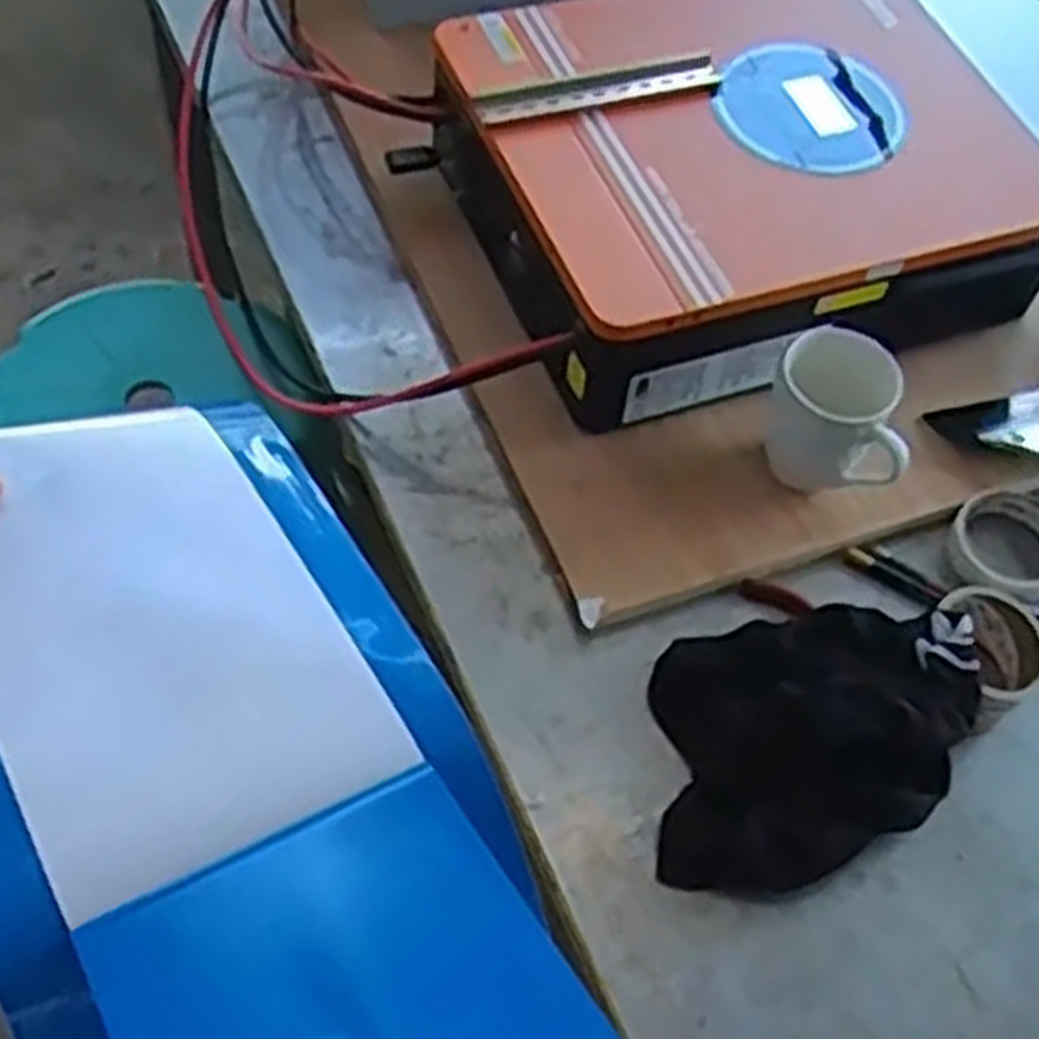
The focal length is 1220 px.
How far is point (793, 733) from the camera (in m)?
0.739
